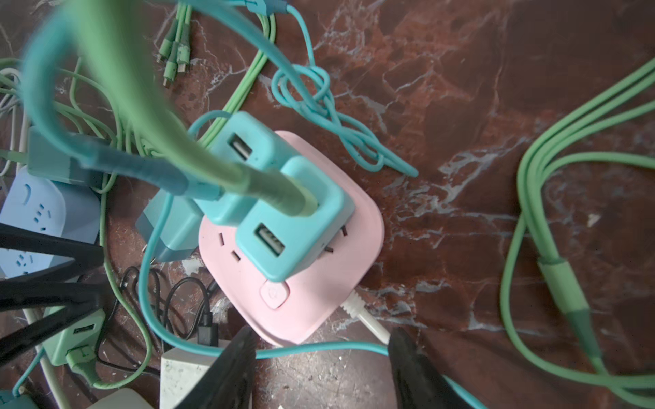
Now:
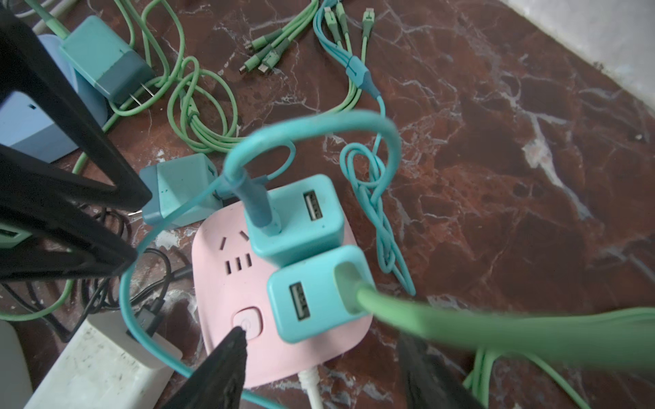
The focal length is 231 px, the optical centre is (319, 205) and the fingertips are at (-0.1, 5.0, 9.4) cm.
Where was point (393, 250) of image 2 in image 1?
[370, 145]
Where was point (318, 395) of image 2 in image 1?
[370, 316]
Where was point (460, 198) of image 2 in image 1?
[427, 46]
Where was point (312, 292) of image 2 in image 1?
[274, 224]
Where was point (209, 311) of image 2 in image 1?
[241, 300]
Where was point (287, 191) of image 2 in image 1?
[214, 151]
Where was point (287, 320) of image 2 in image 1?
[268, 263]
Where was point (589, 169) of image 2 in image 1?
out of view
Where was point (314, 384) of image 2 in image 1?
[361, 308]
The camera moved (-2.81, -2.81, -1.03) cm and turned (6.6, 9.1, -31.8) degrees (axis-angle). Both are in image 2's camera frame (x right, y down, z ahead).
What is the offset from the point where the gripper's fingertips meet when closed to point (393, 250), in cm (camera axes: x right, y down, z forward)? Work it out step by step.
Match in image 1: (370, 145)
Lens distortion: small, but non-square pixels can throw off triangulation
Depth ~ 15.5 cm
Right of the camera ~ 5.0 cm
Down from the camera ~ 2.8 cm
From the fingertips = (right, down, depth) - fingertips = (5.0, 2.8, 15.5) - (-0.1, 5.0, 9.4) = (5.1, -2.2, 6.1) cm
Between the fingers? no
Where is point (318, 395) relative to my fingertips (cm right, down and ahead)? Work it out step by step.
Match in image 1: (370, 316)
Lens distortion: small
Corrected for the turn = (370, 316) rotated by (-6.6, -9.1, 31.8) degrees = (259, 351)
Disparity in x = 259 - 318 = -59 px
Pixels from centre = 259 - 319 = -60 px
Depth = (focal length * move right - pixels from centre * move ahead) / disparity = (231 * (-2.81) - (-60) * (-1.03)) / (-59) = (-649.11 - 61.8) / (-59) = -710.91 / (-59) = 12.0 cm
Right of the camera ~ -0.1 cm
Down from the camera ~ 9.3 cm
From the fingertips = (right, down, depth) - fingertips = (-0.1, 9.3, 12.0) - (-0.1, 5.0, 9.4) = (0.0, 4.3, 2.6) cm
Between the fingers? no
